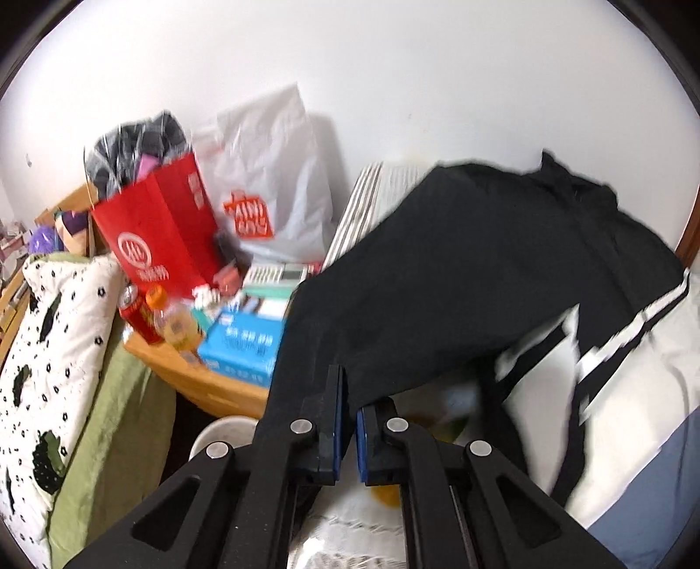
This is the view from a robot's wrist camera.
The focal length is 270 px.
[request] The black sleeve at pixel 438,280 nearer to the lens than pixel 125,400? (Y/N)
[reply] Y
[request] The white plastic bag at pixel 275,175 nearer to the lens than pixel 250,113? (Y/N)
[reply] N
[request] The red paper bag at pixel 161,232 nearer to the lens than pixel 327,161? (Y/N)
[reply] Y
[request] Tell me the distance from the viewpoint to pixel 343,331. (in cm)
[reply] That's 19.9 centimetres.
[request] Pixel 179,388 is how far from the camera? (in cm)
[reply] It's about 52.3 centimetres away.
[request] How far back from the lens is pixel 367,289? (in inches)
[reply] 8.7 inches.
